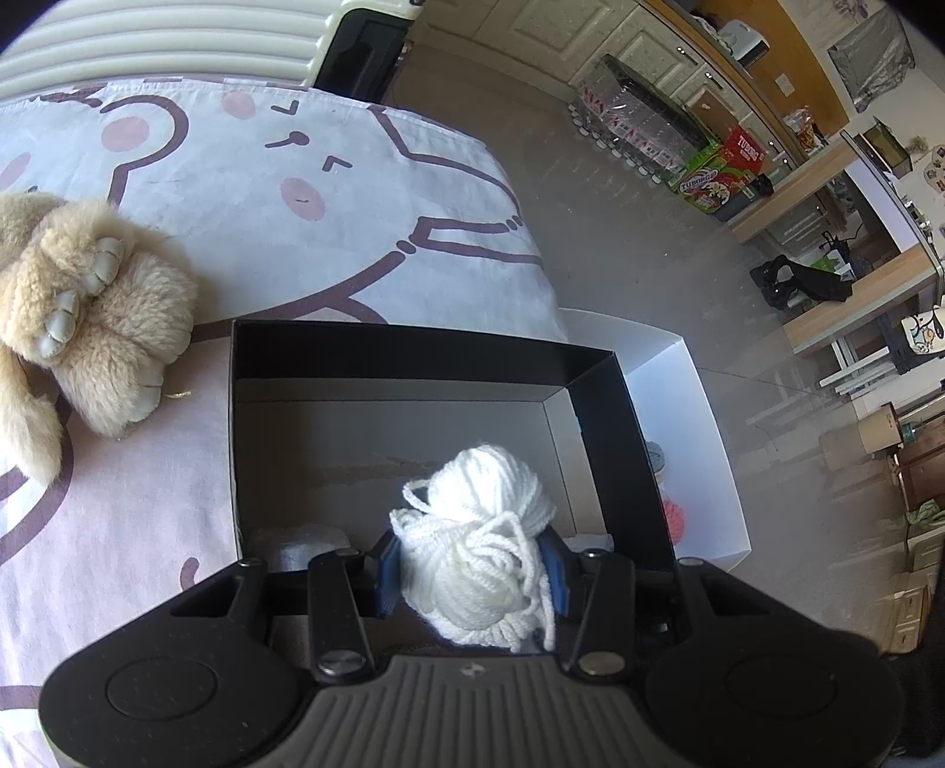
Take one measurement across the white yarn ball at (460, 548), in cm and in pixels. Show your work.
Real span ≈ 4.0 cm
Opposite edges: (401, 548), (537, 548)
Apparent span = 537 − 401 = 136 px
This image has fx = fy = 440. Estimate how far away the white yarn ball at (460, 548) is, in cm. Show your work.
Distance from the camera = focal length × real span ÷ apparent span = 440 × 4.0 ÷ 136 = 12.9 cm
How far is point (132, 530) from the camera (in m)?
0.150
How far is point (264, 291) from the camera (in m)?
0.223
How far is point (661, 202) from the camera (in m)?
1.131
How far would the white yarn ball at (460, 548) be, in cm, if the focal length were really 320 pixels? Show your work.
Distance from the camera = focal length × real span ÷ apparent span = 320 × 4.0 ÷ 136 = 9.4 cm
